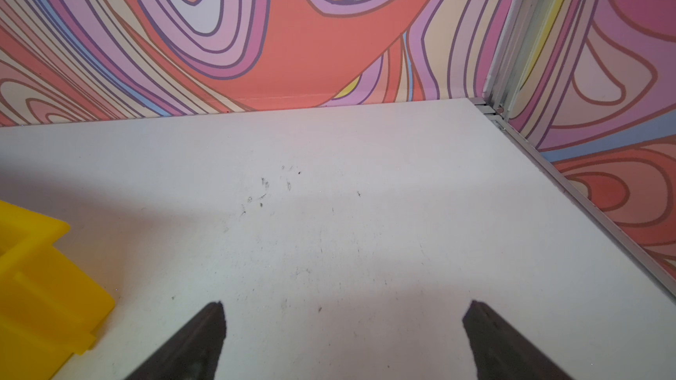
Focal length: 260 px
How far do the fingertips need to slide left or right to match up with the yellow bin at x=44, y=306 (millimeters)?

163 millimetres left

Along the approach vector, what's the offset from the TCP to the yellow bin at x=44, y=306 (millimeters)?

32 millimetres

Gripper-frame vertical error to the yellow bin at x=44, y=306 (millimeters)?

37 millimetres down

